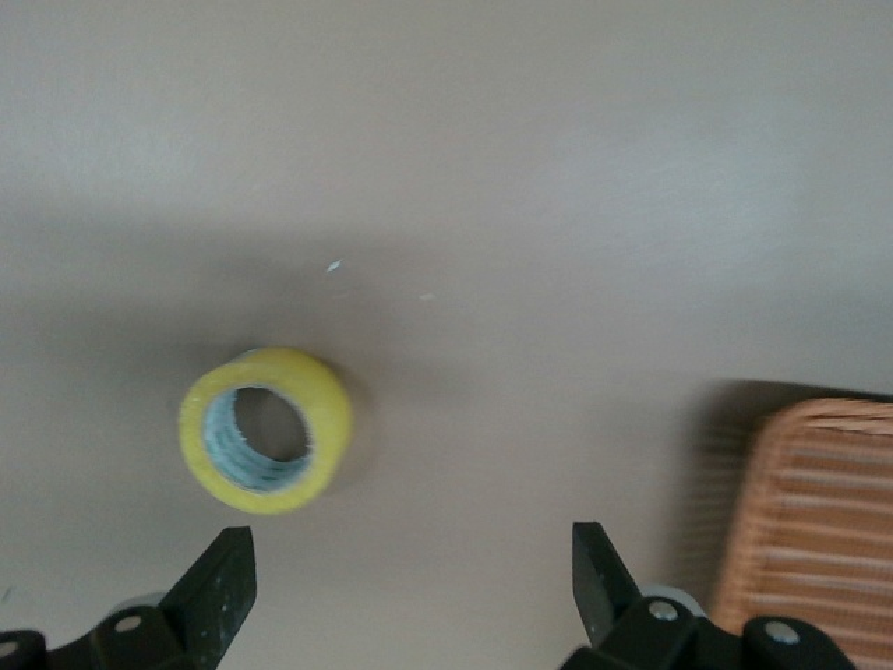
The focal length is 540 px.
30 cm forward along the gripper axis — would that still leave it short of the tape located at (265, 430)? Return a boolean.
False
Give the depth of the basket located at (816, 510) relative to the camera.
Maybe 39.4 cm.
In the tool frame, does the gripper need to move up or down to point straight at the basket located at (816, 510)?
In the gripper's frame, pointing straight at the basket located at (816, 510) requires the gripper to move down.
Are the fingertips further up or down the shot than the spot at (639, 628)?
The fingertips are further up in the shot.
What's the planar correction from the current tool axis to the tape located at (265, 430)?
Aligning the claw with the tape located at (265, 430) in the tool frame takes 12.3 cm left and 3.7 cm down.
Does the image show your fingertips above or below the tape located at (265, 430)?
In the image, the fingertips are below the tape located at (265, 430).
